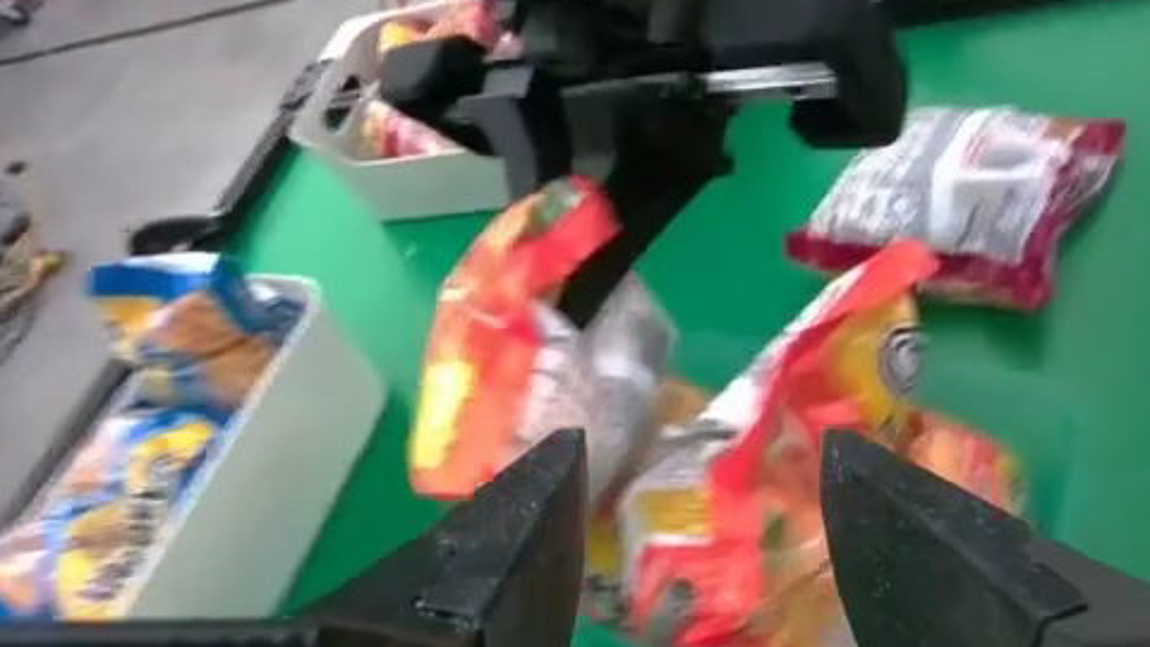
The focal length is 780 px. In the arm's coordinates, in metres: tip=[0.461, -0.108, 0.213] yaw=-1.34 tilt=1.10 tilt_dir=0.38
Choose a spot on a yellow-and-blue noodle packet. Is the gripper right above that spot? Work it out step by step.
Yellow-and-blue noodle packet: pixel (200, 327)
Spot straight below the gripper: below the image
Error right in the image: about -0.257 m
Error up in the image: about 0.185 m
Image right, in the arm's axes = (cos(yaw), sin(yaw)) = (cos(-1.34), sin(-1.34)) = (0.229, -0.973)
Image up, in the arm's axes = (-sin(yaw), cos(yaw)) = (0.973, 0.229)
Move = error right * image right + error up * image up = -0.257 * (0.229, -0.973) + 0.185 * (0.973, 0.229) = (0.121, 0.292) m
New position = tip + move = (0.461, -0.108) + (0.121, 0.292) = (0.582, 0.184) m
Length of the move = sqrt(0.121^2 + 0.292^2) = 0.316 m
Lined up (within 0.02 m)? 0.316 >= 0.02, so no
